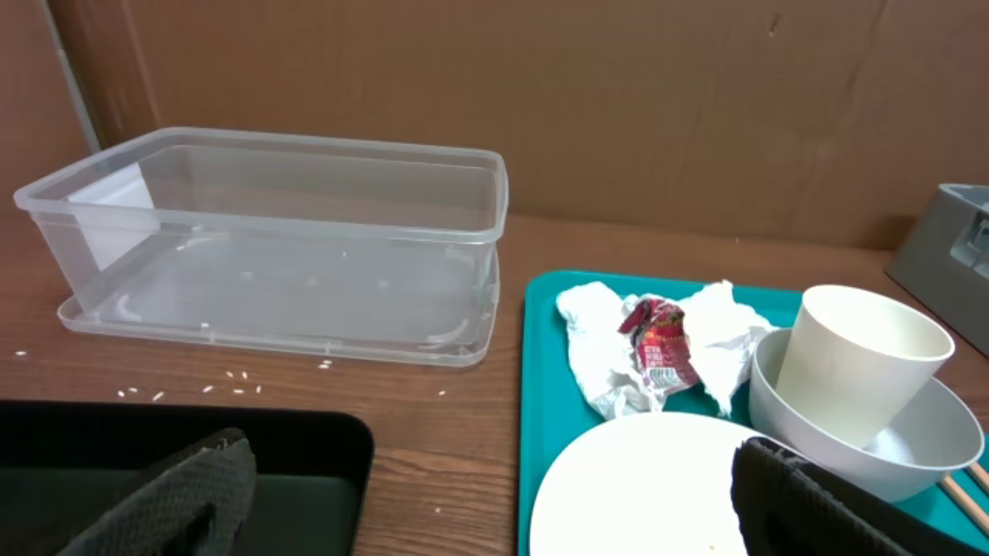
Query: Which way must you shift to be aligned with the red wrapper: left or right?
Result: Right
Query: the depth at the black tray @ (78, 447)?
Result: Around 10 in
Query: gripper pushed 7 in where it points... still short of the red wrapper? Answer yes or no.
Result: Yes
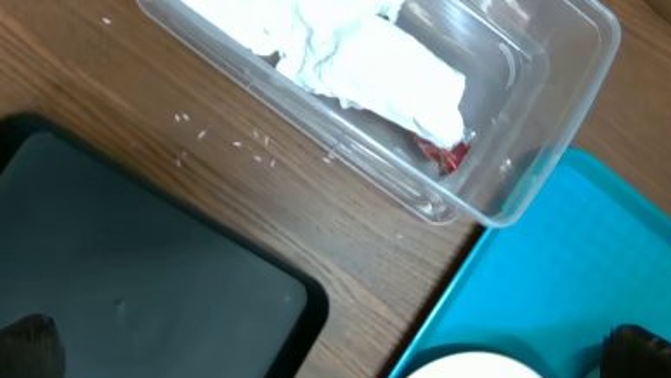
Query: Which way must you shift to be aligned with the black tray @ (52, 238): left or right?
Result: Left
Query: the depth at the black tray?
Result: Around 16 in
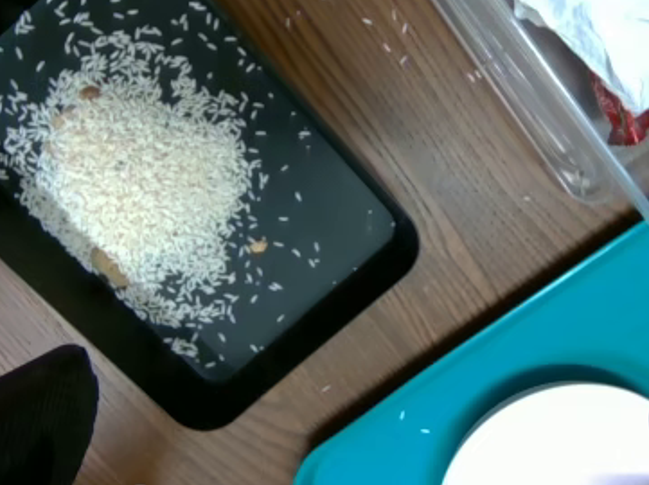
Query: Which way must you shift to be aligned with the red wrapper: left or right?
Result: Right
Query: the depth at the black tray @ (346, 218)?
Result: Around 15 in
